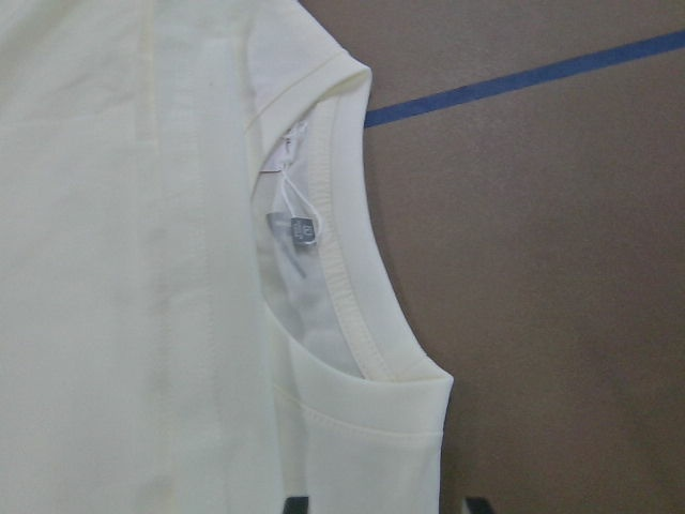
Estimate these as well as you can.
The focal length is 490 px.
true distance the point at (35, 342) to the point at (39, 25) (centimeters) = 22.9
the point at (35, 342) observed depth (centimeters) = 24.8
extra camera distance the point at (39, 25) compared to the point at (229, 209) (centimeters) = 8.2
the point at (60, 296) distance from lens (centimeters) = 25.5
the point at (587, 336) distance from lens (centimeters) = 20.8
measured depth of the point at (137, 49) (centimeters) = 31.5
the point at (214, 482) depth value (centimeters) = 20.9
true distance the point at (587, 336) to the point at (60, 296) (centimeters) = 25.3
